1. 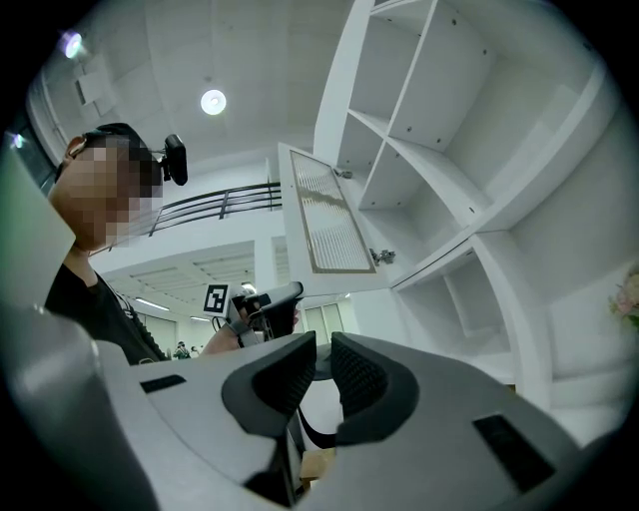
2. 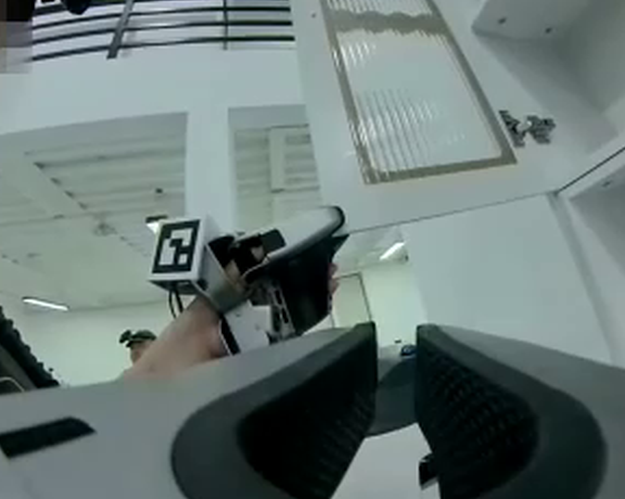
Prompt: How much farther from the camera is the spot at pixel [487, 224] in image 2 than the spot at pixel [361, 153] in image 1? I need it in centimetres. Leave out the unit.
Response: 25

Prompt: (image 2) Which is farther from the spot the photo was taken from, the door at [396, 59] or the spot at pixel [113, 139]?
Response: spot at pixel [113, 139]

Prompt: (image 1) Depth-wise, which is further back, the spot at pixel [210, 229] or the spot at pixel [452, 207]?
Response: spot at pixel [210, 229]

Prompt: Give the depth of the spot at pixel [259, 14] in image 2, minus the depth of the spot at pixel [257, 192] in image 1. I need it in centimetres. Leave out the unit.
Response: -36

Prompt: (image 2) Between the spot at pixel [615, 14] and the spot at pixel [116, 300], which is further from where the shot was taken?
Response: spot at pixel [116, 300]

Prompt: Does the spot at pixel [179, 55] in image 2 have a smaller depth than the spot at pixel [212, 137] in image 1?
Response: yep

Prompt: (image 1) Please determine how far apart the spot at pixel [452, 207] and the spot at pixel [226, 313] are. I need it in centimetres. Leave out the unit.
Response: 43

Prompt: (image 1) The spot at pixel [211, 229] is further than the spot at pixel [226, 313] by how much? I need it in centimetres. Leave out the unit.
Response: 163

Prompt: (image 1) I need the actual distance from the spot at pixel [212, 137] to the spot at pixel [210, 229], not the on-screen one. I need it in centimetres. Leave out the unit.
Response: 281

